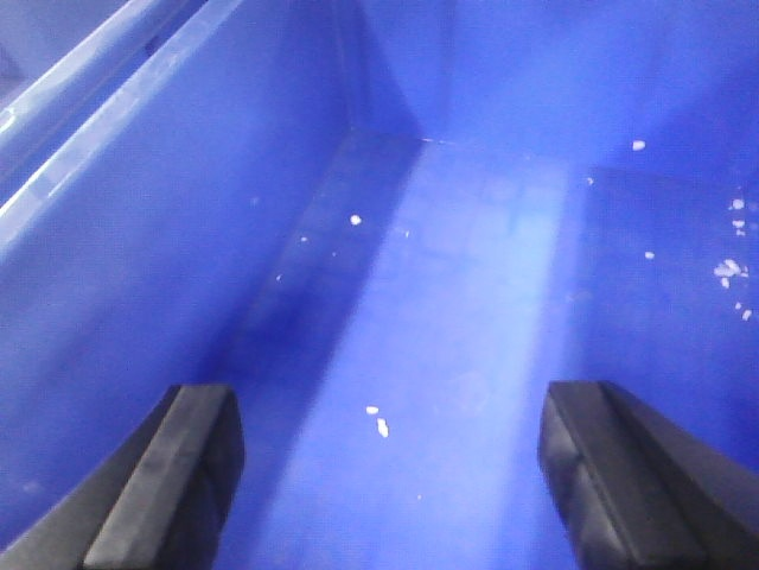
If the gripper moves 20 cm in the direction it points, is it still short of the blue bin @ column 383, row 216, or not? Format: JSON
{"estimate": true}
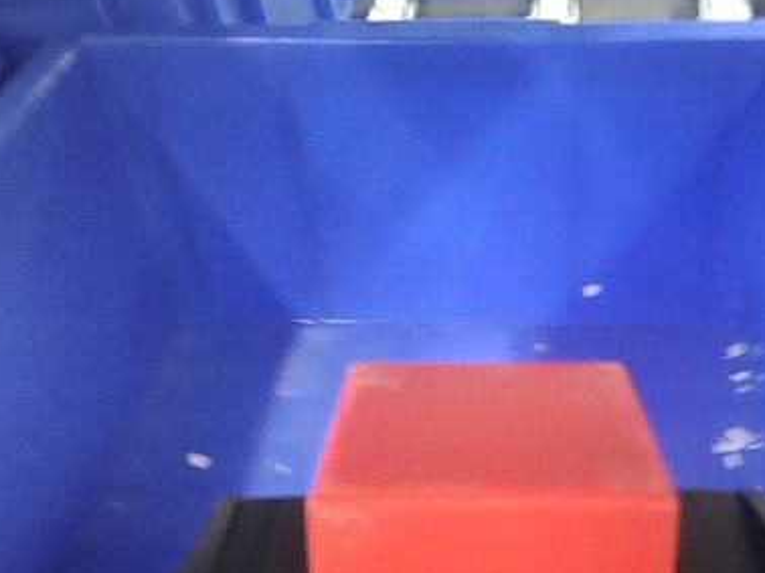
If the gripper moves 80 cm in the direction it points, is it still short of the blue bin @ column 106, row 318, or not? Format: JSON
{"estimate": false}
